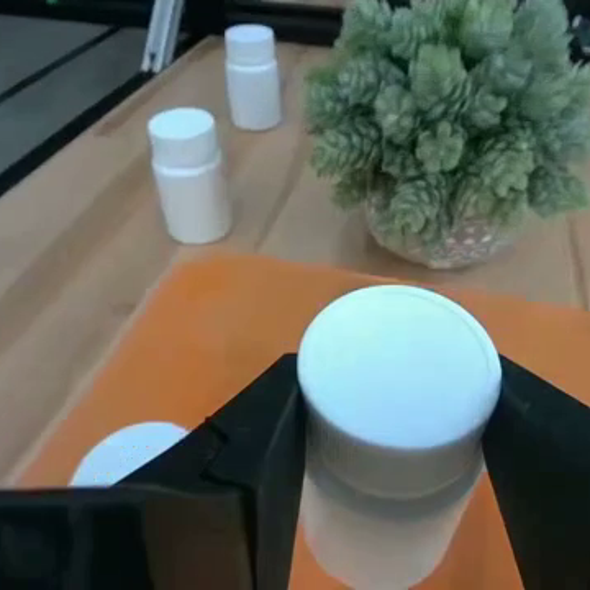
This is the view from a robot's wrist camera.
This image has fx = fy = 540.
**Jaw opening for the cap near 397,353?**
0.033 m

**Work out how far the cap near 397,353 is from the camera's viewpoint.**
0.093 m

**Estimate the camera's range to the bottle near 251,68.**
0.402 m

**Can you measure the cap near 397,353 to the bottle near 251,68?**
0.368 m

